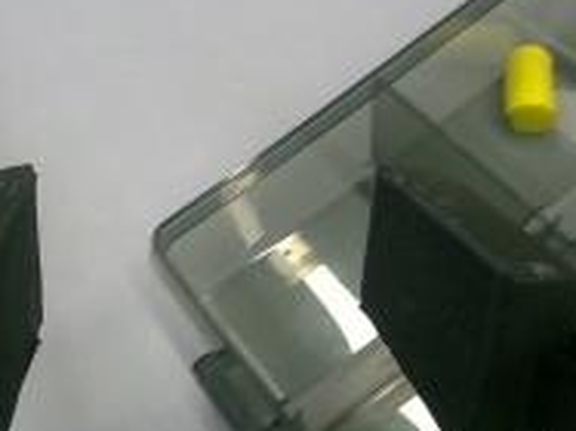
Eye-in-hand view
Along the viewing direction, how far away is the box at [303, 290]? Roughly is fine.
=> 18 centimetres
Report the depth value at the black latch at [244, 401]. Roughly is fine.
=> 14 centimetres
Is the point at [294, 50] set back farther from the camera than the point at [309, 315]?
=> Yes
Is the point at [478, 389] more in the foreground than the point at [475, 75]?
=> Yes
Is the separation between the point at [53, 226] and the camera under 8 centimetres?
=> No
